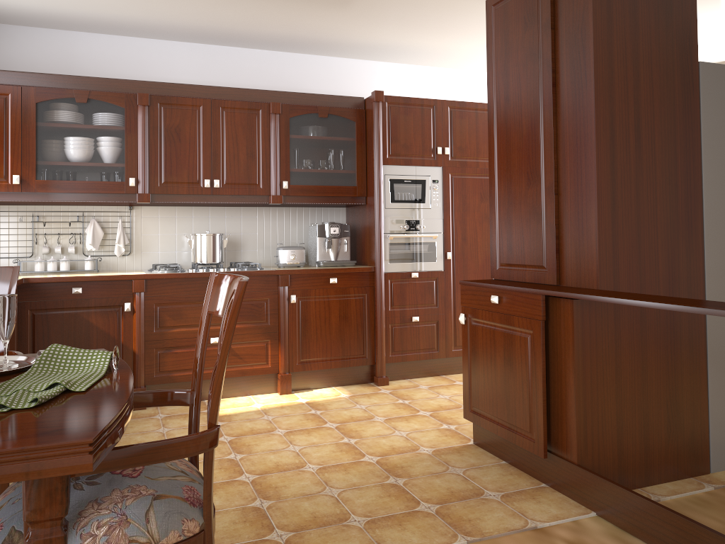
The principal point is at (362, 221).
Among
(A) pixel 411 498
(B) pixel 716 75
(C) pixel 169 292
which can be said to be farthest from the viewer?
(C) pixel 169 292

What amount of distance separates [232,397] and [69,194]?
1.62 meters

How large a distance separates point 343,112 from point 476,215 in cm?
126

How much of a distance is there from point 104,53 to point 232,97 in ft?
3.21

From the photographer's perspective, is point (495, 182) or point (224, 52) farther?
point (224, 52)

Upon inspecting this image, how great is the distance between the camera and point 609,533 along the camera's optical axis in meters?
2.14

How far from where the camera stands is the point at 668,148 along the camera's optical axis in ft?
8.53

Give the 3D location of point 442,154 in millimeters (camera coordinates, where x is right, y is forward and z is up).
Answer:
(591, 4604, 494)

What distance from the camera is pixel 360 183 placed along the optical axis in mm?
4480

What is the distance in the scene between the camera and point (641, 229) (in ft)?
8.32

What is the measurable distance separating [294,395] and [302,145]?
1678 mm

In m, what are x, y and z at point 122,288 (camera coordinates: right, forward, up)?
(-1.45, 3.77, -0.40)

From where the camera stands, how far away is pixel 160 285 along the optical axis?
385 cm

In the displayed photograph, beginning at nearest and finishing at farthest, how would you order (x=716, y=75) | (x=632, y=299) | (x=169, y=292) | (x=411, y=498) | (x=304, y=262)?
(x=632, y=299), (x=411, y=498), (x=716, y=75), (x=169, y=292), (x=304, y=262)

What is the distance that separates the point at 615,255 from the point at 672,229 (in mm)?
318

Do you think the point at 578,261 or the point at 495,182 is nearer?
the point at 578,261

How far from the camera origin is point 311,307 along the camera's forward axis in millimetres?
4202

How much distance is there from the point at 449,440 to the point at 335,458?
601 mm

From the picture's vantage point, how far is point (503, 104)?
3.01 meters

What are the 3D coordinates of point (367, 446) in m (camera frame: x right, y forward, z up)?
(0.02, 3.04, -1.09)

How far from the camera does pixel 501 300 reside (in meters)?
2.74

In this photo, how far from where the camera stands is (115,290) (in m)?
3.76
